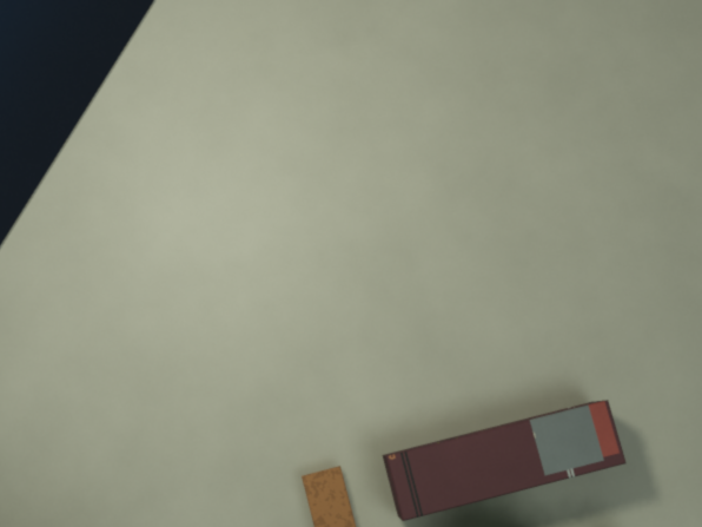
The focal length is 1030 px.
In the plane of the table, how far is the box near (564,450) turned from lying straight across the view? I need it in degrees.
14 degrees
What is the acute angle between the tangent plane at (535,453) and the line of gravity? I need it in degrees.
90 degrees
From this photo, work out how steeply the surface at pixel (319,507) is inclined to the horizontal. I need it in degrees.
0 degrees
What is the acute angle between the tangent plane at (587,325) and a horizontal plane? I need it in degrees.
0 degrees
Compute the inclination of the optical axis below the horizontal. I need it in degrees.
80 degrees
